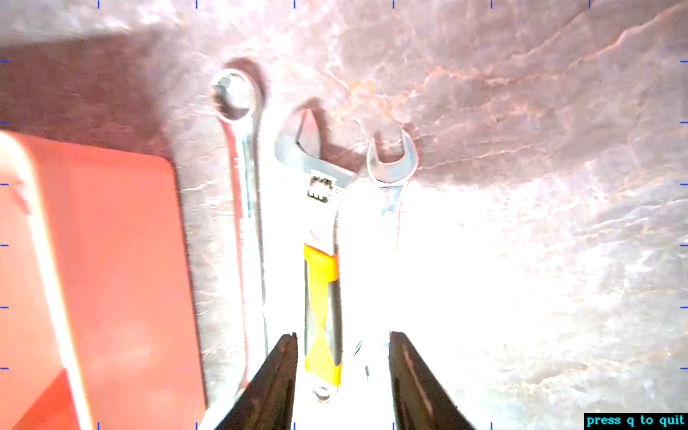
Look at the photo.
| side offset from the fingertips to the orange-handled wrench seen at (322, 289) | 13 millimetres to the left |
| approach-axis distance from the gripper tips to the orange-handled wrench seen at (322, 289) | 67 millimetres |
